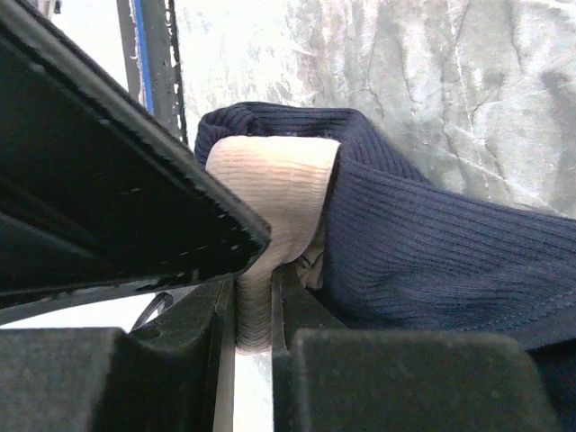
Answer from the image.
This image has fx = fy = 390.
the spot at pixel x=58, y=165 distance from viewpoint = 6.0 centimetres.
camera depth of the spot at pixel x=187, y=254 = 8.1 centimetres.
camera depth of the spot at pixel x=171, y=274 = 8.2 centimetres.
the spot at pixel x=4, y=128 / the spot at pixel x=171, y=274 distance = 4.1 centimetres.
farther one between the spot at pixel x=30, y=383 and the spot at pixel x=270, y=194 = The spot at pixel x=270, y=194.
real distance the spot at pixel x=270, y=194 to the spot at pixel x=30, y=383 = 8.3 centimetres.
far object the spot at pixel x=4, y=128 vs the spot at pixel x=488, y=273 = The spot at pixel x=488, y=273.
